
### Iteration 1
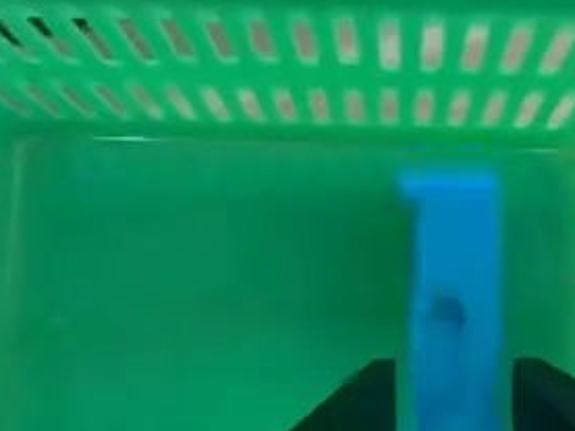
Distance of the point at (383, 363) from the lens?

approx. 106 mm

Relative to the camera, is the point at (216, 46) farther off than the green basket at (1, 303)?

no

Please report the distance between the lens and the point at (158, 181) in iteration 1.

approx. 153 mm


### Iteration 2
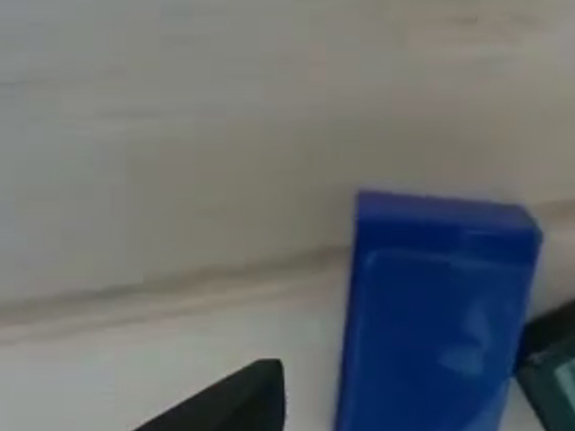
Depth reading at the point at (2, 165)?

approx. 133 mm

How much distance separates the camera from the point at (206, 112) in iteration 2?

approx. 127 mm


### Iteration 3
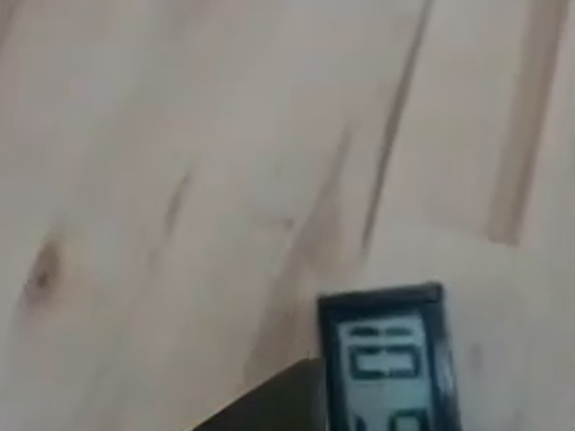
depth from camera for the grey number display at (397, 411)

approx. 164 mm


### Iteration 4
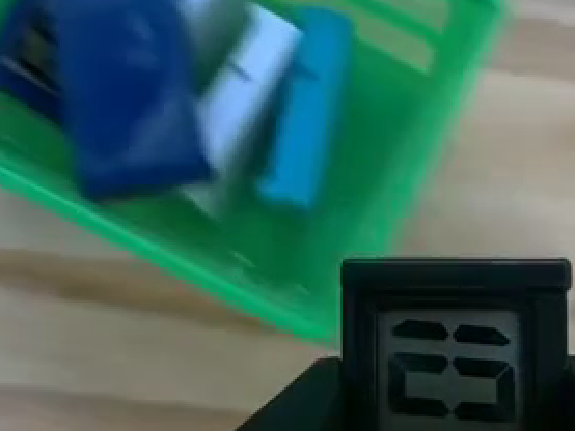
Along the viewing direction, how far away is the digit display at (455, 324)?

approx. 96 mm

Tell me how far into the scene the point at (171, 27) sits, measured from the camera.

approx. 197 mm

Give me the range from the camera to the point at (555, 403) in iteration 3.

approx. 175 mm

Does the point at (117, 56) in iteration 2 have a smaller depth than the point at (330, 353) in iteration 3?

yes

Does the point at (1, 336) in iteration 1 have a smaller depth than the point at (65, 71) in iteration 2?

no

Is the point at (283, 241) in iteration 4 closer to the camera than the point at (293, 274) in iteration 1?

no

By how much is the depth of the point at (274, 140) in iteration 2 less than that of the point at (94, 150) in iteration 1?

29 mm

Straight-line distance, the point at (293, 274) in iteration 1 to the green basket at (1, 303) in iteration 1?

approx. 62 mm

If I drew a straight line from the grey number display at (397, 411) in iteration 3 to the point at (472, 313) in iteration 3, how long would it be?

approx. 39 mm

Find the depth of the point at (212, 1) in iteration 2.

approx. 120 mm

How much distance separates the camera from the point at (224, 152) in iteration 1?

approx. 152 mm

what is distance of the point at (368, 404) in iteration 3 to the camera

approx. 165 mm

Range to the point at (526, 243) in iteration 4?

approx. 226 mm

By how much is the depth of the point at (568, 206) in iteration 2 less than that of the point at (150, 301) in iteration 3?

64 mm

